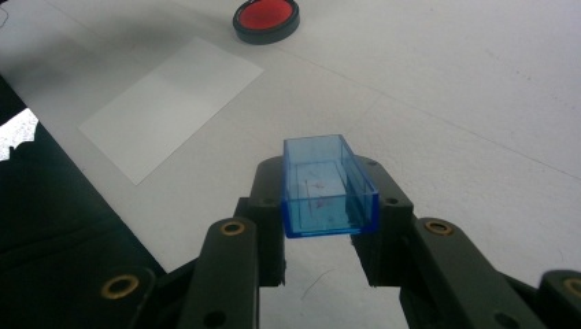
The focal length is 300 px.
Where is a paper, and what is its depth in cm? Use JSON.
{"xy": [140, 128], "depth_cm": 25.8}
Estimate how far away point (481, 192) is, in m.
0.181
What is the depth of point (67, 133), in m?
0.269
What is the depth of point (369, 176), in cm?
8.5
